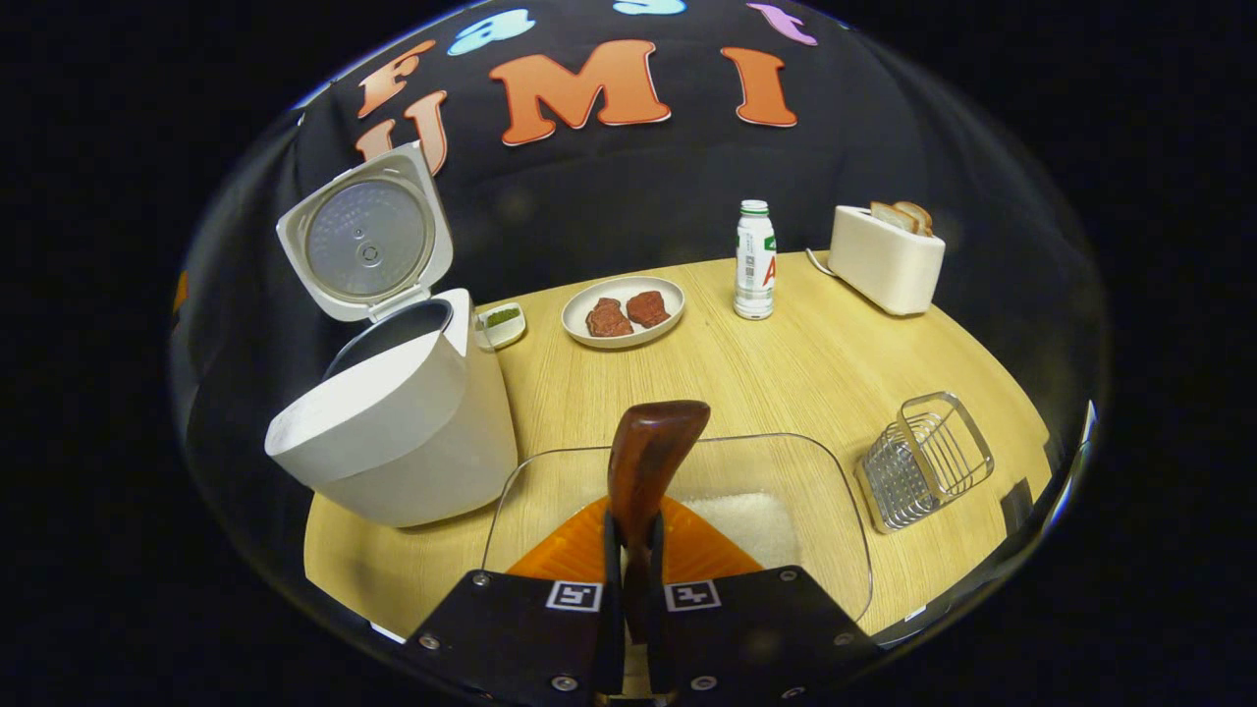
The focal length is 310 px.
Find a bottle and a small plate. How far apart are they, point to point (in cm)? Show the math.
Bottle: at (757, 242), depth: about 36.9 cm
Small plate: at (622, 288), depth: about 58.2 cm
Gap across the image: about 18.8 cm
Depth gap = 58.2 - 36.9 = 21.3 cm
Total distance = sqrt(gap across the image^2 + depth gap^2) = sqrt(18.8^2 + 21.3^2) = 28.4 cm
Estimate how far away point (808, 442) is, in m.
0.26
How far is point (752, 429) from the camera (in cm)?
29.6
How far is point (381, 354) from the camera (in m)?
0.18
